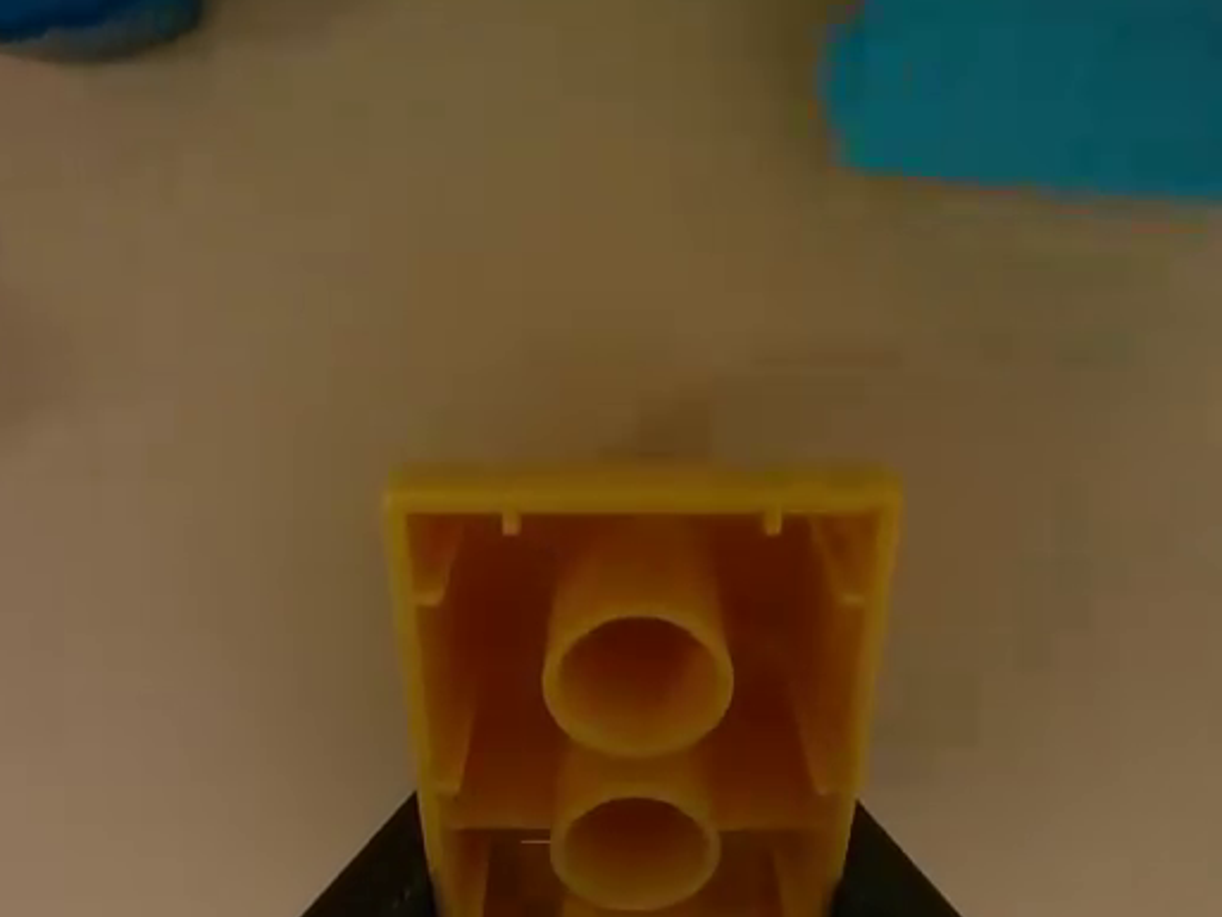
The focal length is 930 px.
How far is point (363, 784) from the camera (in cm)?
10.0
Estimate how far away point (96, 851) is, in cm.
10.1
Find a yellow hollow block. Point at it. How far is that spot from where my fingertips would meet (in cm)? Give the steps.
Where the fingertips would meet: pixel (623, 827), depth ≈ 9.5 cm
Yellow hollow block: pixel (646, 494), depth ≈ 6.5 cm
Forward = object depth - fingertip depth = 6.5 - 9.5 = -3.0 cm
Right of the fingertips ≈ 0.2 cm
Down from the fingertips ≈ -3.4 cm
Distance = √(forward² + right² + down²) = √((-3.0)² + 0.2² + (-3.4)²) = 4.5 cm
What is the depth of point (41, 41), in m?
0.068
